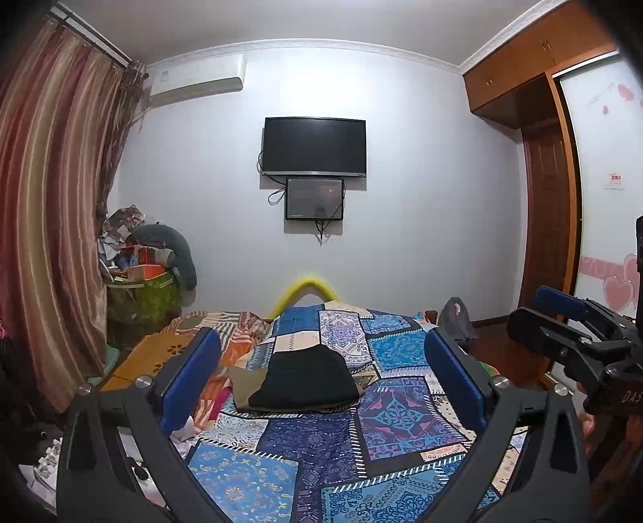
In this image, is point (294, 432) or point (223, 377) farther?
point (223, 377)

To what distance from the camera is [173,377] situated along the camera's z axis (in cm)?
6.8

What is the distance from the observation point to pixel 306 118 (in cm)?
153.4

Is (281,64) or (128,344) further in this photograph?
(281,64)

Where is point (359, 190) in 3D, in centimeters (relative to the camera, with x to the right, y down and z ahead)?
(26.1, -49.4, 170.6)

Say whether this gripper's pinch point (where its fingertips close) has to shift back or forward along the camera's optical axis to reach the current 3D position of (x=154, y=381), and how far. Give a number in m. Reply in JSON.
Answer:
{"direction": "back", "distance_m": 0.068}

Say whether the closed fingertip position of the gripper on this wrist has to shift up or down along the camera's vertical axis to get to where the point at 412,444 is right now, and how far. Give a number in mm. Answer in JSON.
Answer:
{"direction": "down", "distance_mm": 301}

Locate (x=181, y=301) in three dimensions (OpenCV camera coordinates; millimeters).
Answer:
(-1104, 329, 1706)

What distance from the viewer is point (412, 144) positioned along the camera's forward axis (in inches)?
66.16

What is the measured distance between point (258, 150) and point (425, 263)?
1.524 metres

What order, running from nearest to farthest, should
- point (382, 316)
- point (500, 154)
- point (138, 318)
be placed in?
point (382, 316) < point (138, 318) < point (500, 154)

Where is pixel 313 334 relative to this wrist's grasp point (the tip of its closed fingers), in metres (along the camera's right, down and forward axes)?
(-0.033, 0.237, 0.741)

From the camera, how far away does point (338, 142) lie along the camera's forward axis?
5.182 ft

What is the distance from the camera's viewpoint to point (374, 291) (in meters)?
1.840

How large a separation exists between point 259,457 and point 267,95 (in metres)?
2.015

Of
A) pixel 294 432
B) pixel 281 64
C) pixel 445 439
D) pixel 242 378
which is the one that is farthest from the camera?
pixel 281 64

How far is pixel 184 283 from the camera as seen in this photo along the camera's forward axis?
160.4 cm

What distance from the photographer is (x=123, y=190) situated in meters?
1.519

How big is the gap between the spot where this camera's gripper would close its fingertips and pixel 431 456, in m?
0.387

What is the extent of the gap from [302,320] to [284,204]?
3.152 ft

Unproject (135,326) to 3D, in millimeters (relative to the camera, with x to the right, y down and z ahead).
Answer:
(-1265, 448, 1283)

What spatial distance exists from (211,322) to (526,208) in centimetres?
279.2

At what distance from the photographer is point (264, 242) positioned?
170.8 cm

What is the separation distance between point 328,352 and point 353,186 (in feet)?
4.232

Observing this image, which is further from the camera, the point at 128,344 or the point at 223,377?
the point at 128,344

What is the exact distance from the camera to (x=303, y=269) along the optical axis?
176.4 cm

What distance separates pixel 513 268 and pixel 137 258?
127.23 inches
